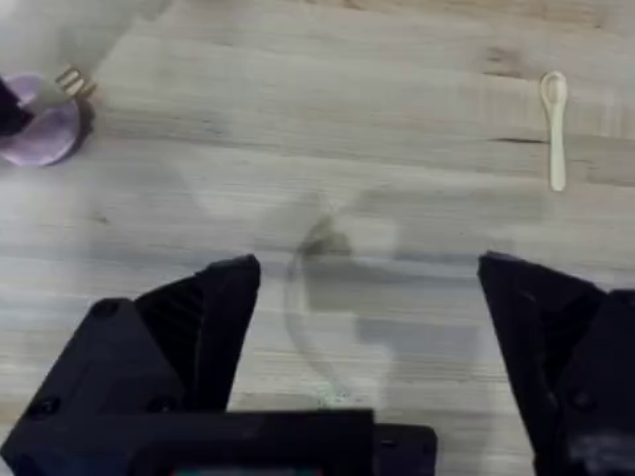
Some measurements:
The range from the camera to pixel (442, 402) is 451 mm.
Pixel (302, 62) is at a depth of 438 mm.
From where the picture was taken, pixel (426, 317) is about 447 mm away.
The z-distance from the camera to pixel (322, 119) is 440 mm.
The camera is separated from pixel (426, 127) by 438 mm.
